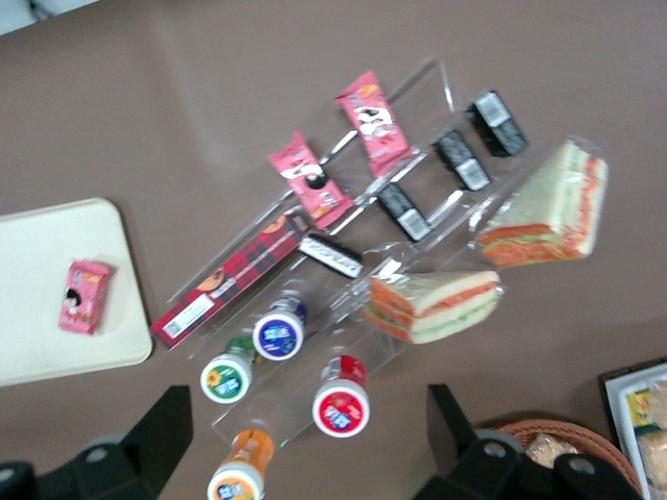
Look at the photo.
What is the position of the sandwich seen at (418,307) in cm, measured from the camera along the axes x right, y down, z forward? (6.9, 4.9, 34.6)
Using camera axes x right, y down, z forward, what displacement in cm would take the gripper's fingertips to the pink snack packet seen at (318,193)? (-1.6, -12.9, 37.3)
